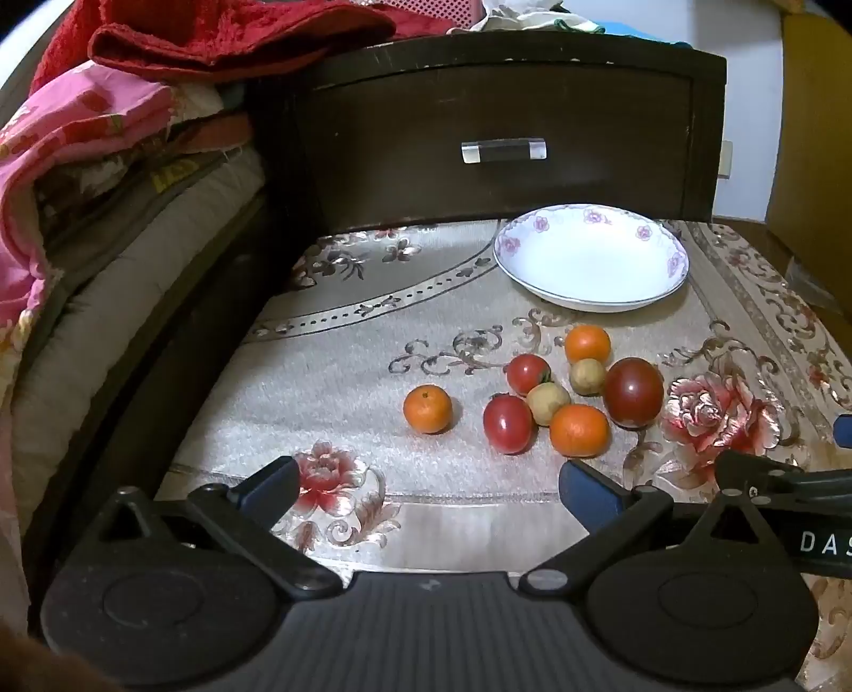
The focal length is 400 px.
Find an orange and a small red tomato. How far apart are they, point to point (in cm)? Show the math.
Orange: pixel (578, 426), depth: about 20.5 cm
Small red tomato: pixel (507, 417), depth: about 22.4 cm
Offset across the image: about 3.7 cm
Depth offset = 22.4 - 20.5 = 1.9 cm
Distance = sqrt(offset across the image^2 + depth offset^2) = sqrt(3.7^2 + 1.9^2) = 4.2 cm
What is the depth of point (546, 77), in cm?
31.0
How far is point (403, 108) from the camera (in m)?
0.35
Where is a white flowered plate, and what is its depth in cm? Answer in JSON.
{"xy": [592, 258], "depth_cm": 35.4}
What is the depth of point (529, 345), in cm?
29.5
